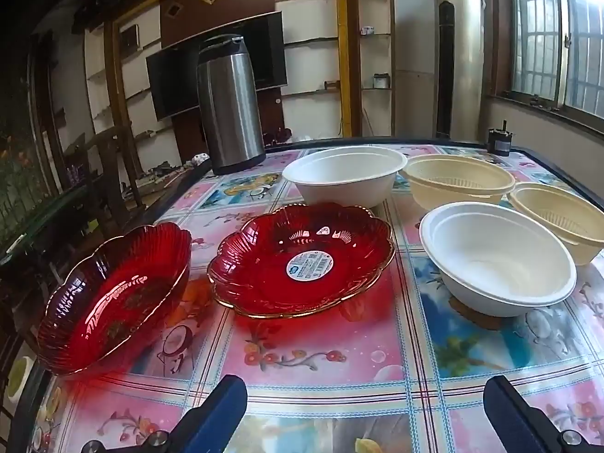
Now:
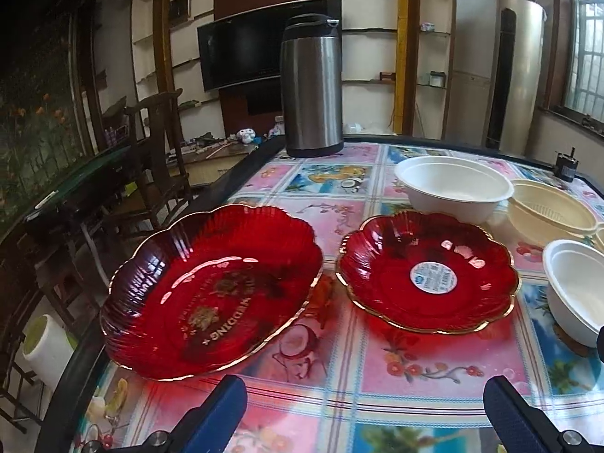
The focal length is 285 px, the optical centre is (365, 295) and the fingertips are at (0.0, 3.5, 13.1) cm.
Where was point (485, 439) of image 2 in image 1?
[339, 432]
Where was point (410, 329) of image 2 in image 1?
[268, 317]
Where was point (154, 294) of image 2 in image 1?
[81, 314]
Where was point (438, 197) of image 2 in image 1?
[319, 185]
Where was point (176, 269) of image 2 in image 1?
[99, 291]
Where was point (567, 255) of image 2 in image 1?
[466, 218]
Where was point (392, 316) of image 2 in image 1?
[256, 308]
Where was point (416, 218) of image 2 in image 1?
[297, 210]
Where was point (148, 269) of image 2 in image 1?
[74, 293]
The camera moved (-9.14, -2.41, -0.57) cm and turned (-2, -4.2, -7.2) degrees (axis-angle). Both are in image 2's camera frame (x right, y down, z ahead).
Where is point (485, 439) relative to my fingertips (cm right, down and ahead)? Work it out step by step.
Same point in image 1: (339, 432)
Lens distortion: too large to triangulate
Depth ≈ 15.7 cm
Right of the camera ≈ 7.8 cm
Down from the camera ≈ 9.4 cm
Offset = (right, down, depth) - fingertips = (7.8, 9.4, 15.7) - (0.0, 3.5, 13.1) = (7.8, 5.9, 2.6) cm
Between the fingers? no
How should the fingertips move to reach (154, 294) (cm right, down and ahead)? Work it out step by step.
Same point in image 1: (81, 314)
Lens distortion: too large to triangulate
Depth ≈ 22.2 cm
Right of the camera ≈ -20.7 cm
Down from the camera ≈ -0.1 cm
Offset = (right, down, depth) - fingertips = (-20.7, -0.1, 22.2) - (0.0, 3.5, 13.1) = (-20.7, -3.6, 9.1) cm
Between the fingers? no
